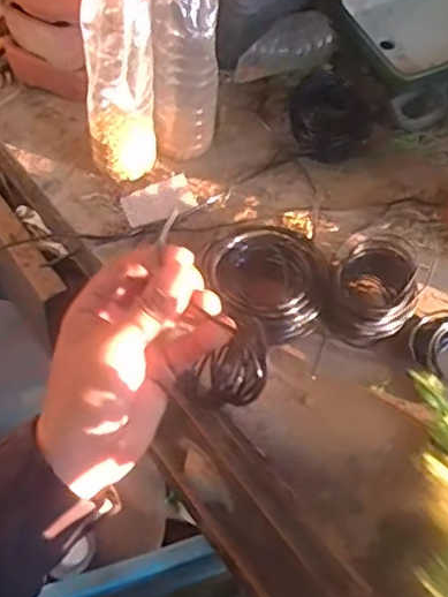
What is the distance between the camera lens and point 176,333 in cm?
40.4

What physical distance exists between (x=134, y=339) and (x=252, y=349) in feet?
0.225

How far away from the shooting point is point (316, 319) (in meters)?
0.509

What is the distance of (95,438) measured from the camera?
1.144 ft

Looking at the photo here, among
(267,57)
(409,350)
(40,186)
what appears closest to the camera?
(409,350)

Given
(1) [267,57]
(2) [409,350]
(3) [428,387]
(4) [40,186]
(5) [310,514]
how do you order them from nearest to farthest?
(3) [428,387]
(5) [310,514]
(2) [409,350]
(4) [40,186]
(1) [267,57]

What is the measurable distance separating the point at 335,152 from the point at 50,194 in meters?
0.277

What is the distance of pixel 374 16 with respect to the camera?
2.304 feet

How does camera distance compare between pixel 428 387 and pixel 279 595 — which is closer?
pixel 428 387

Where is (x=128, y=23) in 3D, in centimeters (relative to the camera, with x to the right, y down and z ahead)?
(-7.2, -20.7, 49.3)

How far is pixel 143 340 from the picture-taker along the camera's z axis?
1.165 ft

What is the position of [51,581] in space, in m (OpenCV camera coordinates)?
(-0.171, 0.279, 0.642)

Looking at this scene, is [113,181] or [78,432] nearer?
[78,432]

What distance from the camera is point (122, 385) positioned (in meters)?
0.346

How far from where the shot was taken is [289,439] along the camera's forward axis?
475 millimetres

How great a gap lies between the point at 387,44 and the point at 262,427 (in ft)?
1.432

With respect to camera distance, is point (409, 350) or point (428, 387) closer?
point (428, 387)

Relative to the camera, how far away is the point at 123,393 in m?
0.348

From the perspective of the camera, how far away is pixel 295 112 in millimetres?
643

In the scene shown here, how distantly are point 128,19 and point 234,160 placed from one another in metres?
0.184

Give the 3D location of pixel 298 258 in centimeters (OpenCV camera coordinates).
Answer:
(5.8, -3.1, 52.7)

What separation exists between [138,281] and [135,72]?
229 mm

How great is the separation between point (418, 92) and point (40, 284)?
1.404ft
